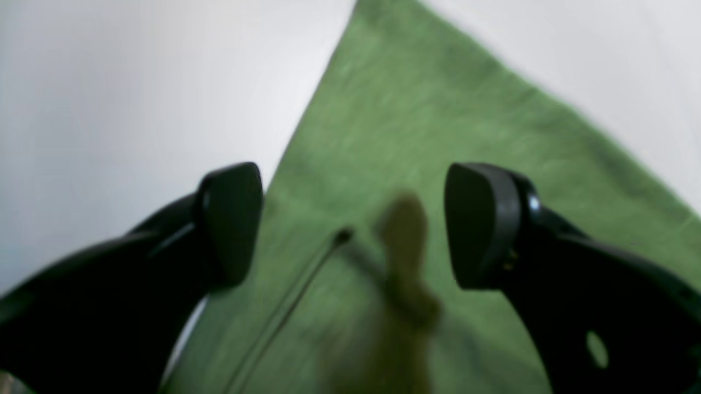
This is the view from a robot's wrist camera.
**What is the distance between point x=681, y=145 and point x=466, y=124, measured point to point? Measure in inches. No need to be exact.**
Roughly 7 in.

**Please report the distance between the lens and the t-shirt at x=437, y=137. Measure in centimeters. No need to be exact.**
It's roughly 16 cm from the lens.

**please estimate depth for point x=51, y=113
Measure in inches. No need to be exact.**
Roughly 5 in.

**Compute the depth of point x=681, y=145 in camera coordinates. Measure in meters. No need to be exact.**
That's 0.21 m.

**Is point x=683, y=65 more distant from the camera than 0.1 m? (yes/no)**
Yes.

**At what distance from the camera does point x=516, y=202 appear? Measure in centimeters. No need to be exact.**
7 cm.

